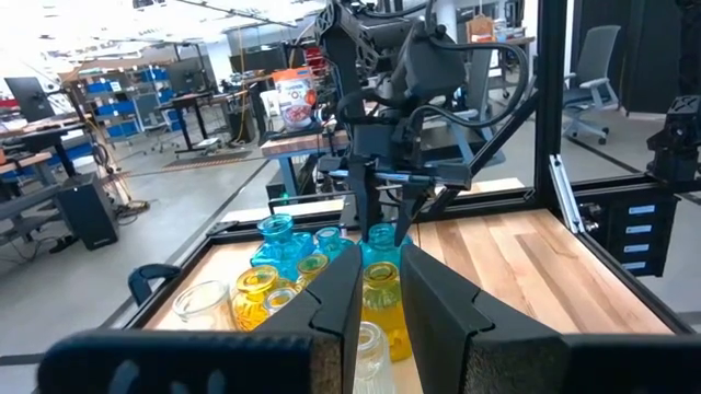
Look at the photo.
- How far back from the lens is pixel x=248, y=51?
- About 5.09 metres from the camera.
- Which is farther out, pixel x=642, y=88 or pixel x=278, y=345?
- That's pixel x=642, y=88.
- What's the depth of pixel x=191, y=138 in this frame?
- Pixel x=191, y=138 sits about 6.13 metres away.
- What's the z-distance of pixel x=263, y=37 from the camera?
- The camera is 5.03 metres from pixel x=263, y=37.
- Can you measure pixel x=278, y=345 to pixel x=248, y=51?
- Estimated: 5.70 metres.
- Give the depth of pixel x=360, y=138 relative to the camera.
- I'd estimate 0.42 metres.
